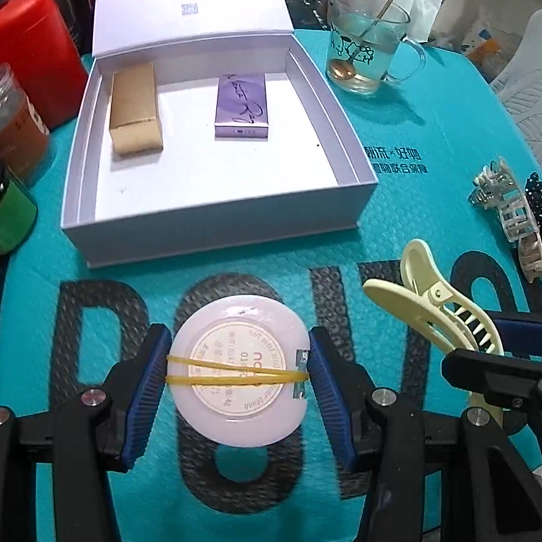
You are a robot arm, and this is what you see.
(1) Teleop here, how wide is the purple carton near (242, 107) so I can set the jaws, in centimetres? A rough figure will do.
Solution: Approximately 5 centimeters
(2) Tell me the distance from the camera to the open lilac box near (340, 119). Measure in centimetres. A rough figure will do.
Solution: Approximately 26 centimeters
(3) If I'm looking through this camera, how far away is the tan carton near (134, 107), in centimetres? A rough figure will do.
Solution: Approximately 27 centimeters
